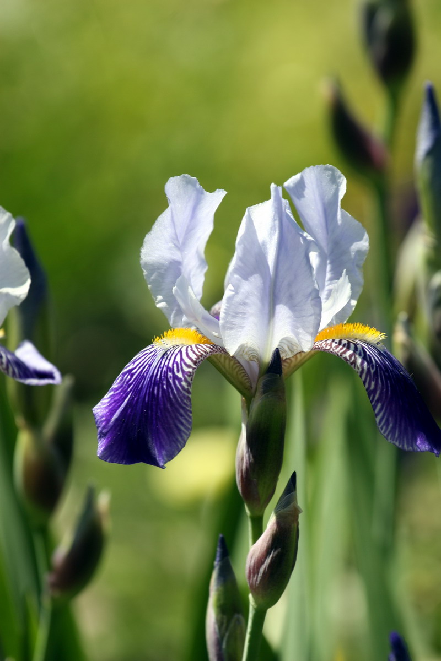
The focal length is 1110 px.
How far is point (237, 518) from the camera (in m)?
0.560
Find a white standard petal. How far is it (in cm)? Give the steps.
Pixel: (270, 285)
Opposite edges: (266, 361), (274, 185)
Span in pixels = √((274 − 266)² + (361 − 185)²) = 176 px
Real span ≈ 5.9 cm
Distance from the camera = focal length × real span / span in pixels = 1110 × 5.9 / 176 = 37.2 cm
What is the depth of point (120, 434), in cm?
35.1
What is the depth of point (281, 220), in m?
0.370
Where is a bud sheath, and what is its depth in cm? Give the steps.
Pixel: (262, 440)
Opposite edges: (252, 515), (277, 349)
Span in pixels = √((277 − 252)² + (515 − 349)²) = 168 px
Real span ≈ 5.6 cm
Distance from the camera = focal length × real span / span in pixels = 1110 × 5.6 / 168 = 37.0 cm
